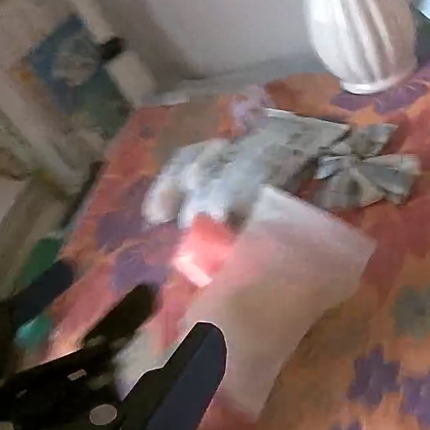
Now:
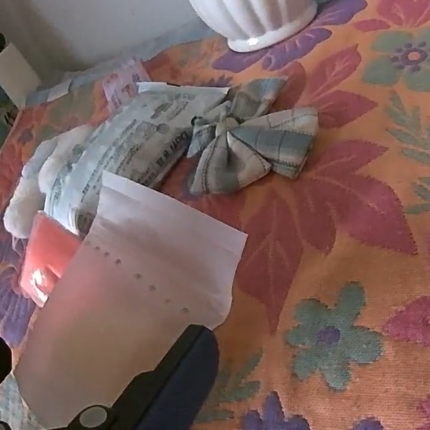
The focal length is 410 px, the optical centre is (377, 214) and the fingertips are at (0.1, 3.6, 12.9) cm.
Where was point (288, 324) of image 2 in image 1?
[392, 301]
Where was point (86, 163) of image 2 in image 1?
[233, 172]
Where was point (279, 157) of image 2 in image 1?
[391, 188]
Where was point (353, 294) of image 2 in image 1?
out of view
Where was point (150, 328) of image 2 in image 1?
[302, 296]
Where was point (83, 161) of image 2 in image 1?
[230, 170]
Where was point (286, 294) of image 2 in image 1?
[393, 282]
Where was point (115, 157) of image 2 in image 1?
[262, 171]
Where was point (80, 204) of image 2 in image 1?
[228, 204]
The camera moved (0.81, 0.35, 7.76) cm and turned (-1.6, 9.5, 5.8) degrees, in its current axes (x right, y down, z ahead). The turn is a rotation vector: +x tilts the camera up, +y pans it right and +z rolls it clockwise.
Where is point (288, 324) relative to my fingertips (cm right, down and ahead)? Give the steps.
Match in image 1: (392, 301)
Lens distortion: too large to triangulate
Depth ≈ 13.6 cm
Right of the camera ≈ -3.1 cm
Down from the camera ≈ 3.8 cm
From the fingertips = (right, down, depth) - fingertips = (-3.1, 3.8, 13.6) - (0.1, 3.6, 12.9) = (-3.2, 0.2, 0.7) cm
Between the fingers? maybe
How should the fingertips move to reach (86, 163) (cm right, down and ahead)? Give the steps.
Match in image 1: (233, 172)
Lens distortion: too large to triangulate
Depth ≈ 18.2 cm
Right of the camera ≈ -16.0 cm
Down from the camera ≈ -2.8 cm
From the fingertips = (right, down, depth) - fingertips = (-16.0, -2.8, 18.2) - (0.1, 3.6, 12.9) = (-16.1, -6.4, 5.3) cm
Between the fingers? no
